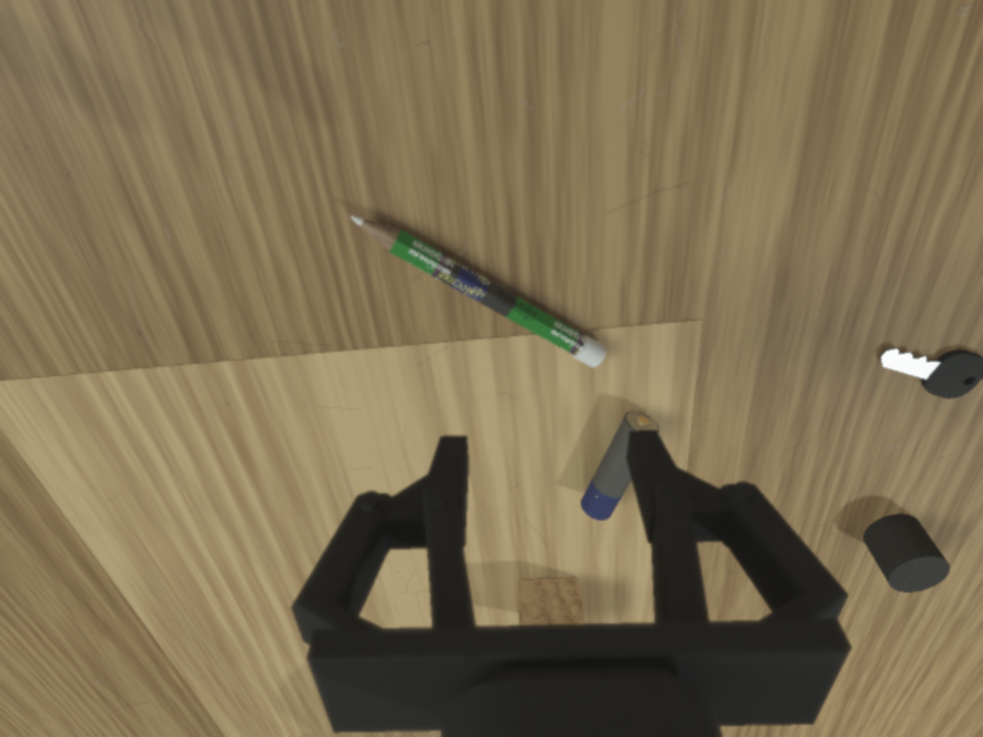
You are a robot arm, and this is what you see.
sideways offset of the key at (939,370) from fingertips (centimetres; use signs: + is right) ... +15.3
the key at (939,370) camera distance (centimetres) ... 23.6
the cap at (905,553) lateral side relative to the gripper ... right
